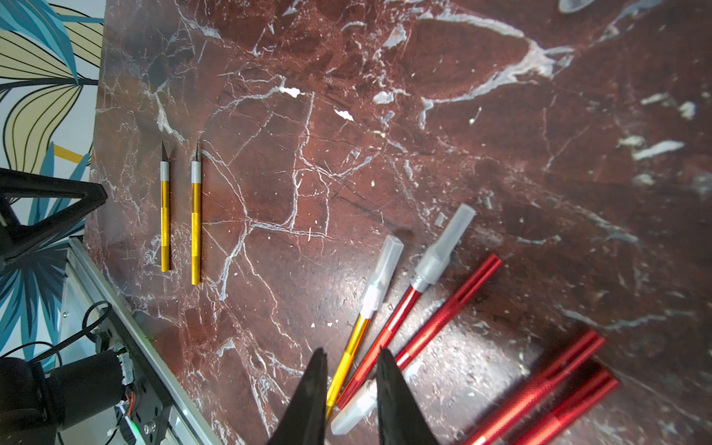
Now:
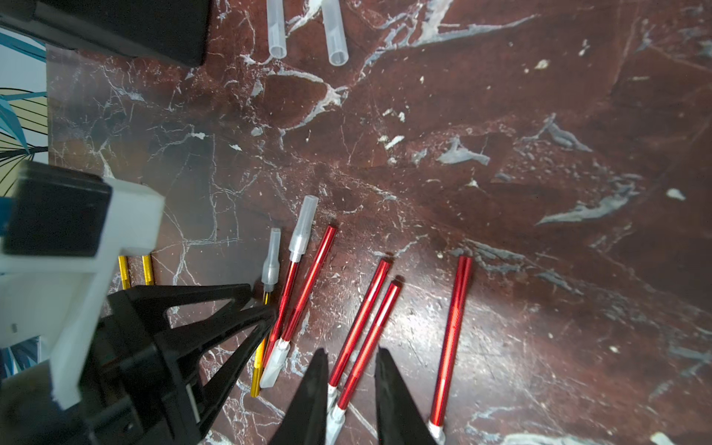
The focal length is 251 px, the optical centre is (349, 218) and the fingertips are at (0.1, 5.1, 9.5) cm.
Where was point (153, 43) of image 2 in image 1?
out of view
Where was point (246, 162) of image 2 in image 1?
[358, 138]
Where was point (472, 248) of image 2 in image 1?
out of view
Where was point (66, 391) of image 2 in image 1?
out of view
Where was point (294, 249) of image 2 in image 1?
[422, 272]
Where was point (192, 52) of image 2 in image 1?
out of view
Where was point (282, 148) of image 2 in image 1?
[423, 127]
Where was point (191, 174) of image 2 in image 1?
[270, 140]
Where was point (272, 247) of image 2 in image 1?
[385, 263]
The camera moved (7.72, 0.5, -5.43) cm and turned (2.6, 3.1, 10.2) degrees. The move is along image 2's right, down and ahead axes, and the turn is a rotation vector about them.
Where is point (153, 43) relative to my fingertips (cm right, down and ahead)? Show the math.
In image 1: out of view, so can't triangulate
Depth by eye ~ 19.3 cm
Right of the camera ~ -15.2 cm
Down from the camera ~ -12.7 cm
Offset = (right, down, depth) - fingertips = (-15.2, -12.7, 19.3) - (0.1, 5.1, 9.5) = (-15.3, -17.8, 9.8) cm
Between the fingers? no
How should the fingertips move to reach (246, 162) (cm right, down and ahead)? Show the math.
In image 1: (358, 138)
Lens distortion: small
Corrected for the turn = (358, 138) rotated by (-2.6, -3.1, -10.2) degrees = (331, 151)
Shift in x = 331 - 246 = 85 px
Pixels from centre = 331 - 349 = -18 px
Depth = (focal length * move right - pixels from centre * move ahead) / shift = (251 * 7.72 - (-18) * (-5.43)) / 85 = (1937.72 - 97.74) / 85 = 1839.98 / 85 = 21.6 cm
Right of the camera ~ -8.8 cm
Down from the camera ~ -4.5 cm
Offset = (right, down, depth) - fingertips = (-8.8, -4.5, 21.6) - (0.1, 5.1, 9.5) = (-8.9, -9.6, 12.1) cm
Between the fingers? no
